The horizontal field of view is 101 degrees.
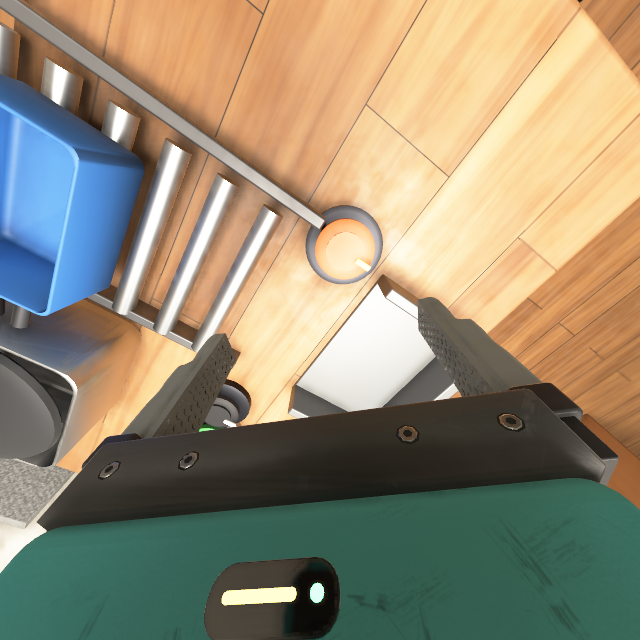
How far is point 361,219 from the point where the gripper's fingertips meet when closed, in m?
0.229

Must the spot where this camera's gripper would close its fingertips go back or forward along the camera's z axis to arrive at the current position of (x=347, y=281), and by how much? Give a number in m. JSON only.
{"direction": "forward", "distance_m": 0.216}

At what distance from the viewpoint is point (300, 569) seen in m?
0.038

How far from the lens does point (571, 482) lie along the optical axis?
0.042 metres

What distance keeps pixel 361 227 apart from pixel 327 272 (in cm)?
7.0

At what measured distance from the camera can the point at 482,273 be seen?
0.375 meters

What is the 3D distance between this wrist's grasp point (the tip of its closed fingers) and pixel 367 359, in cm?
30.2

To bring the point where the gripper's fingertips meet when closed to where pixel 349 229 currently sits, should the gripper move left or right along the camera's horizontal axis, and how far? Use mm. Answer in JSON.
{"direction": "right", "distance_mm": 35}

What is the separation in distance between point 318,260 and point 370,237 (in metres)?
0.071

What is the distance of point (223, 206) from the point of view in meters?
0.308

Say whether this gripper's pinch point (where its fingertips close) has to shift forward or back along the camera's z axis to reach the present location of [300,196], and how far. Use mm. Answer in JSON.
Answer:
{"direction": "forward", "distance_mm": 182}

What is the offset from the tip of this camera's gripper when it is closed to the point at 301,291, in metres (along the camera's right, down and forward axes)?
(-0.029, -0.050, 0.241)

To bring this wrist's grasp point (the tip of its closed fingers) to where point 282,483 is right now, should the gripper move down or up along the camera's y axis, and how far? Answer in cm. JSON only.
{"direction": "down", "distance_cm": 2.6}

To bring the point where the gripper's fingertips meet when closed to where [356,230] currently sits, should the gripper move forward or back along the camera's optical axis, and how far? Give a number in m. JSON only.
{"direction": "forward", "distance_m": 0.164}

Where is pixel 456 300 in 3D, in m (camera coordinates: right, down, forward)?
(0.207, -0.030, 0.395)

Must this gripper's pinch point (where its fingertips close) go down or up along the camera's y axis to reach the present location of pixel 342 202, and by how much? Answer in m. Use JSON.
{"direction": "up", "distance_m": 0.159}

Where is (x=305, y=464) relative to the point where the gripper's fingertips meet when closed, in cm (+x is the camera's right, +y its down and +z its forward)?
(-0.4, 2.3, -9.9)

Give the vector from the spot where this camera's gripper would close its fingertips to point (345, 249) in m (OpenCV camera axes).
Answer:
(0.031, -0.094, 0.170)

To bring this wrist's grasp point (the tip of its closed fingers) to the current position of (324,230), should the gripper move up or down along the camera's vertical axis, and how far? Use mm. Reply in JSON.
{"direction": "up", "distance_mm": 117}

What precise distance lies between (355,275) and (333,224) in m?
0.071
